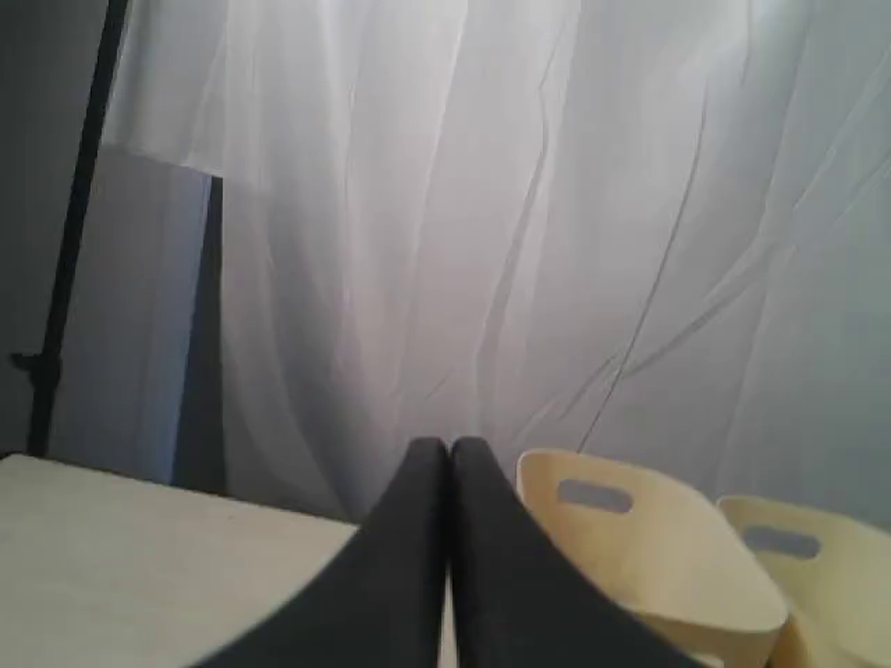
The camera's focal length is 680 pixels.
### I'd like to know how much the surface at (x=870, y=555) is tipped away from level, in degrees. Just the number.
85

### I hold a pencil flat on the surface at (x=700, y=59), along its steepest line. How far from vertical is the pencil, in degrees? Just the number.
2

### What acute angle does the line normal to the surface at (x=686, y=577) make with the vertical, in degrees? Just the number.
87

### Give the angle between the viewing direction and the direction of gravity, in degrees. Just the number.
78

